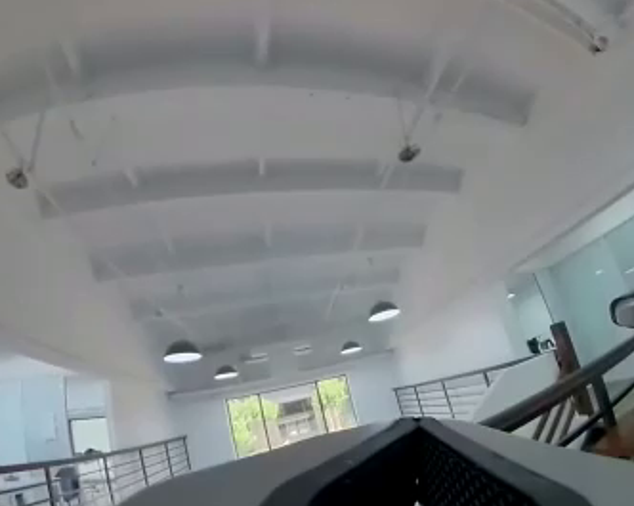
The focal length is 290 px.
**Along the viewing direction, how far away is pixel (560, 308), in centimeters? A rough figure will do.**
400 centimeters.

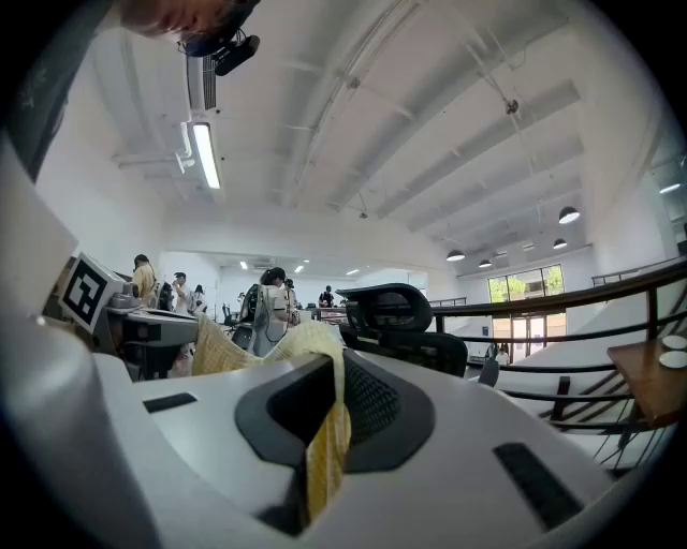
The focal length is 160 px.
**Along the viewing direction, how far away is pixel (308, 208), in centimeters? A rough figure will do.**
424 centimeters.

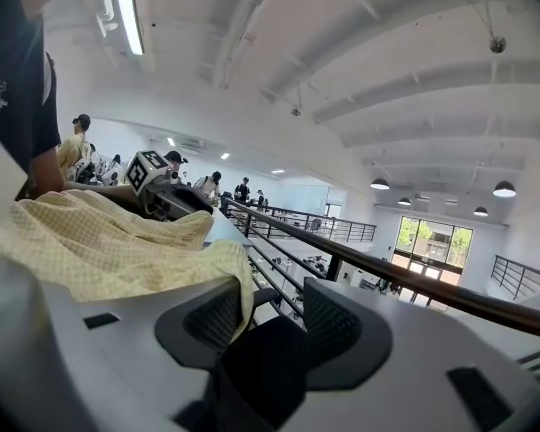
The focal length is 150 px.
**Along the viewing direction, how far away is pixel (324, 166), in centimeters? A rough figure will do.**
478 centimeters.

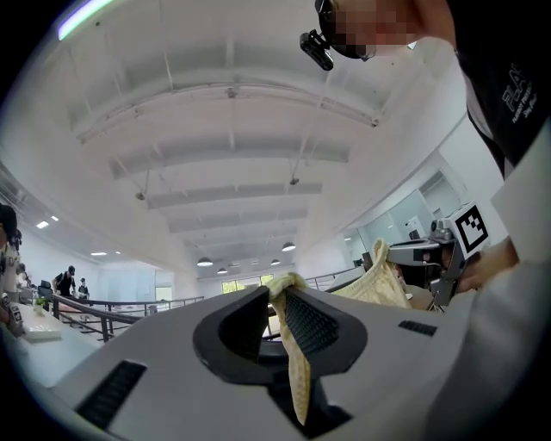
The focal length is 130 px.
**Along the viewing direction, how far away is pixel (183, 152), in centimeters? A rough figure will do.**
224 centimeters.

